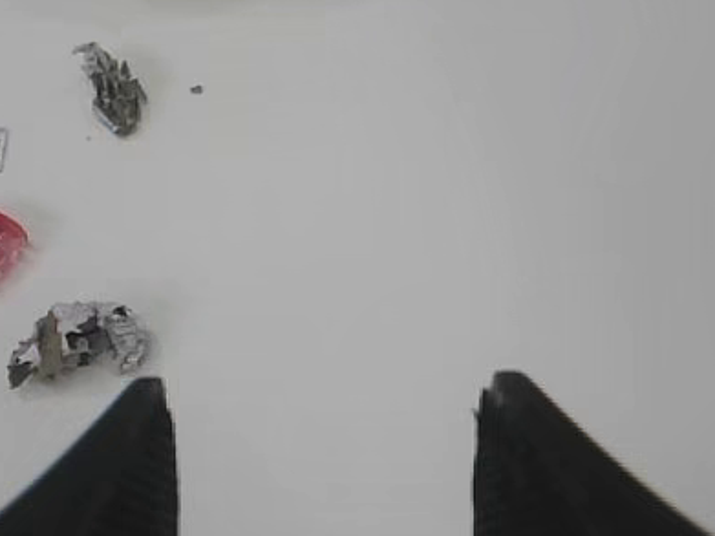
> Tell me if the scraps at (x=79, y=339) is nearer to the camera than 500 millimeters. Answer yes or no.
yes
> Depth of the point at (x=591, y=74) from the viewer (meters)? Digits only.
0.46
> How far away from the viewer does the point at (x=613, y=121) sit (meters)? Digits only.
0.44
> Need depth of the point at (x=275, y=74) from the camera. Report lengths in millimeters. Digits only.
463
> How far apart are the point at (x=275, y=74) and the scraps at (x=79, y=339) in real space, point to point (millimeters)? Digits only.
183
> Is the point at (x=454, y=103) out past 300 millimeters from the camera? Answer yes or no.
yes
